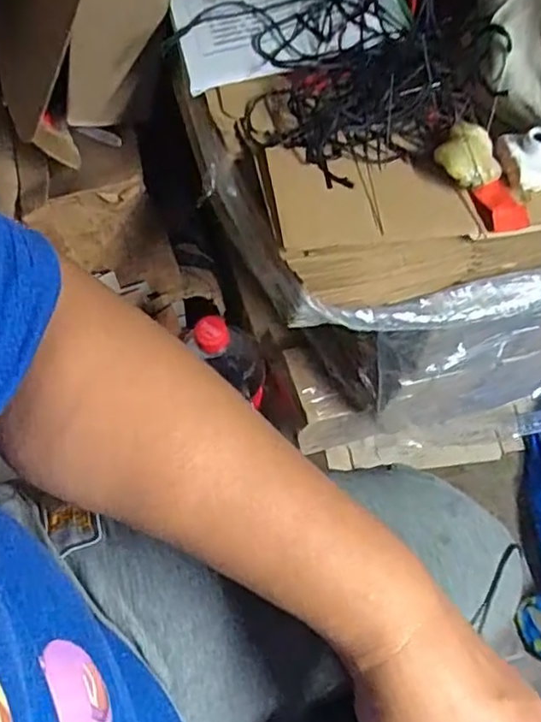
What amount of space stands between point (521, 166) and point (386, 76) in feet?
0.346

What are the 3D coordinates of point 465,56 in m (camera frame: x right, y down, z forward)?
(0.129, -0.202, 0.441)

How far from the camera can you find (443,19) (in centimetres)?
43.3

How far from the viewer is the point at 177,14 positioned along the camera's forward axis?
0.465 m

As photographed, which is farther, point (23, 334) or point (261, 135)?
point (261, 135)

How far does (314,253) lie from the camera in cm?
40.5

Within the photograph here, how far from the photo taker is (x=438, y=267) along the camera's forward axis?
427mm

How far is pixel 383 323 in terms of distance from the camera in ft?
1.372

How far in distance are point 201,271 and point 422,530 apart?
413 mm

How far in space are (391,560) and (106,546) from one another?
153 mm

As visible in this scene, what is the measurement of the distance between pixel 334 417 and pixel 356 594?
15.39 inches

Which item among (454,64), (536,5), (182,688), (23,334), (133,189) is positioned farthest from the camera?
(133,189)

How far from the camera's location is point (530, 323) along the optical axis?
0.463 metres

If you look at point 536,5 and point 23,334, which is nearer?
point 23,334

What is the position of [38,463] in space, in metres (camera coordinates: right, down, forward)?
(-0.093, 0.041, 0.242)

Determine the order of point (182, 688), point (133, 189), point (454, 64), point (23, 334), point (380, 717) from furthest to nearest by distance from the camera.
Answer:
point (133, 189), point (454, 64), point (182, 688), point (380, 717), point (23, 334)

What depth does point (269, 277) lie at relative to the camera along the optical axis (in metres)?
0.418

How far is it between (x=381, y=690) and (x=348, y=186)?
0.995ft

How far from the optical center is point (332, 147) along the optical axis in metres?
0.427

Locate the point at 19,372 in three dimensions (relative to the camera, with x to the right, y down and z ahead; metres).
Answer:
(-0.093, 0.004, 0.224)

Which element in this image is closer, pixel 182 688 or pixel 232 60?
pixel 182 688

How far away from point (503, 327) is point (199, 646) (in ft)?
0.994

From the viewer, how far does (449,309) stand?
431mm
